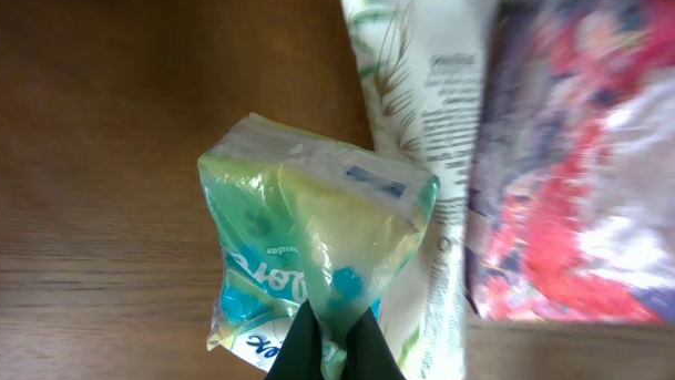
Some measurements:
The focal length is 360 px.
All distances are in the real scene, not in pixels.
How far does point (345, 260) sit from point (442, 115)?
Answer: 7.1 cm
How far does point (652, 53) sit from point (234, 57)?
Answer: 16.4 cm
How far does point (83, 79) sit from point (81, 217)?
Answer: 6.9 cm
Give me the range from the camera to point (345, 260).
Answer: 8.0 cm
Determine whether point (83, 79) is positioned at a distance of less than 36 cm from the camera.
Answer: Yes
